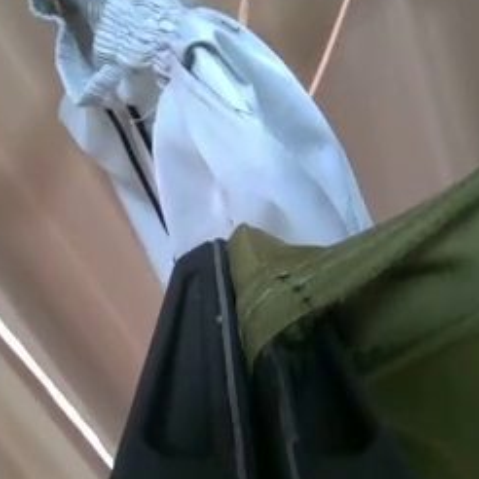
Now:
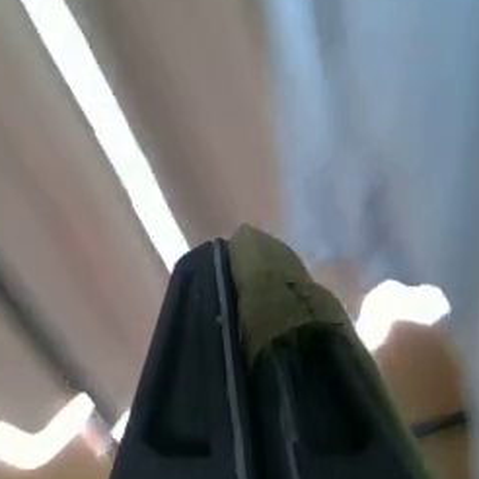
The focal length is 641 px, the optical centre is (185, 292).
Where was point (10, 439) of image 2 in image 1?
out of view
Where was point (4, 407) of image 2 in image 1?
out of view
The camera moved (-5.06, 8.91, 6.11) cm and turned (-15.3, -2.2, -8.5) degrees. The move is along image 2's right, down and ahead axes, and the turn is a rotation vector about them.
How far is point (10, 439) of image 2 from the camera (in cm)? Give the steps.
Same point in image 1: out of view, so can't triangulate
Depth by eye ≈ 125.2 cm
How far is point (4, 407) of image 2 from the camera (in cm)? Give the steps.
Same point in image 1: out of view, so can't triangulate
Depth by eye ≈ 118.8 cm
